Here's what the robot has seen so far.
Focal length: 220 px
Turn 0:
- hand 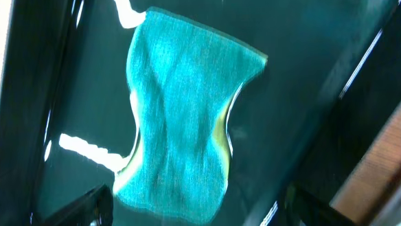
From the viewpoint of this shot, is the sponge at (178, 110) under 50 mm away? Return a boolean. False
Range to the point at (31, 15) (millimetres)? 109
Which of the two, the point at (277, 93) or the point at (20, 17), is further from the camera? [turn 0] point at (277, 93)
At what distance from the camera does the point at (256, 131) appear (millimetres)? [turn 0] 154
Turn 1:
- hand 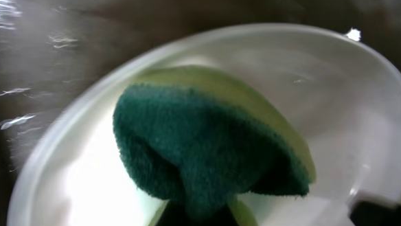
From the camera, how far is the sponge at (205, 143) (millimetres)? 83
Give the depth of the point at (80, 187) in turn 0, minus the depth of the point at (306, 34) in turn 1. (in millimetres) 70
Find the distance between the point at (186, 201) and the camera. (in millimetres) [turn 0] 135
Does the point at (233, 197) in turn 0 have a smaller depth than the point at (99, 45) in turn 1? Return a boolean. False
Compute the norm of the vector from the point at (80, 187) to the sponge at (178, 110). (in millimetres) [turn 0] 108
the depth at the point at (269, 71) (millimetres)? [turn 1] 101
